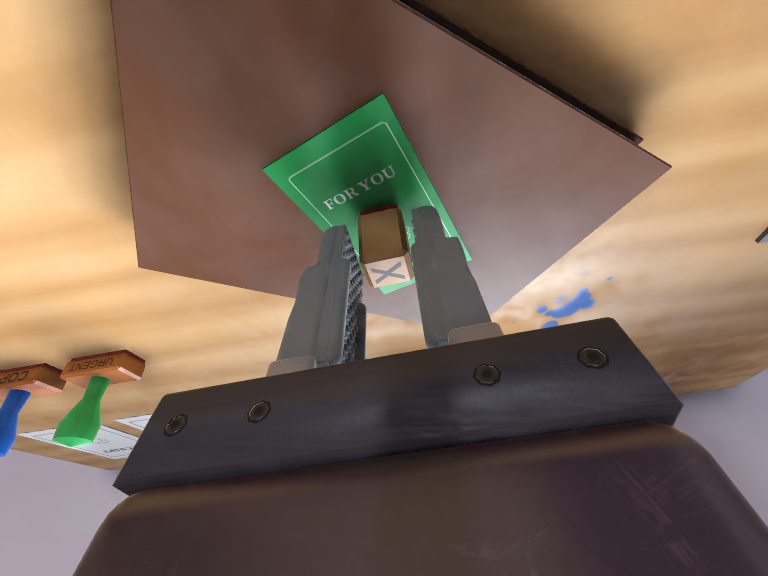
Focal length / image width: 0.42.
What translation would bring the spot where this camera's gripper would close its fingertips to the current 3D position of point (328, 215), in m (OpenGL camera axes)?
(-0.026, 0.014, -0.004)

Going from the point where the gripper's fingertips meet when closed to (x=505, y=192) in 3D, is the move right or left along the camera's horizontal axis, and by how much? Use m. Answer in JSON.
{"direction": "right", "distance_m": 0.055}

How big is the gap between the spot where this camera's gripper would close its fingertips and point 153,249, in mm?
113

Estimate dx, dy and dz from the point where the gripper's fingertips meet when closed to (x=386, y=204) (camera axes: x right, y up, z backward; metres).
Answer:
(0.001, 0.018, -0.001)

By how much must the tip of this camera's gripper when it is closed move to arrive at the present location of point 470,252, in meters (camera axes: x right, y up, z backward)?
(0.046, 0.000, -0.033)

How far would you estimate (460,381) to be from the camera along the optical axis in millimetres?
61

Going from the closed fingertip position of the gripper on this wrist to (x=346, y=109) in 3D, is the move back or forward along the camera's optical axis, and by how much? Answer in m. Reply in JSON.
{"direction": "back", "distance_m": 0.031}

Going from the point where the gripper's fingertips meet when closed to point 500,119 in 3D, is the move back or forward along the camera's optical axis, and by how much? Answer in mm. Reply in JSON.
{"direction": "back", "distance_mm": 24}

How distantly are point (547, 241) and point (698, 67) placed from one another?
9.0cm

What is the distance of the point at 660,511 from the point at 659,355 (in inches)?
17.30

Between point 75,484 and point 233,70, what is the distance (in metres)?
0.803

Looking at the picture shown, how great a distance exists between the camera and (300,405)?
64 millimetres

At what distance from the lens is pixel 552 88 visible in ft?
0.470

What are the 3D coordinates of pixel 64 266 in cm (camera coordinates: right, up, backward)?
(-19.0, 1.3, -20.4)

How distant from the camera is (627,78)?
0.144 metres

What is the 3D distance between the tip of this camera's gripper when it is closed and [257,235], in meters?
0.062

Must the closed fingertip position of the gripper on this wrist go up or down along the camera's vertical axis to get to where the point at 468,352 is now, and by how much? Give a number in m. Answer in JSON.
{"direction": "down", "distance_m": 0.032}

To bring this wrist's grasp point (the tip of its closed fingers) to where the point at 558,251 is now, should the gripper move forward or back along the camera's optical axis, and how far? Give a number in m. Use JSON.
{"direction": "forward", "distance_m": 0.038}

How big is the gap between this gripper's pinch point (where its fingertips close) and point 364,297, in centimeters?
6.4

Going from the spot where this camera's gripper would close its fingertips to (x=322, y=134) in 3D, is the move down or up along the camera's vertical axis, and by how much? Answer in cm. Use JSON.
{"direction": "up", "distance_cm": 3.7}
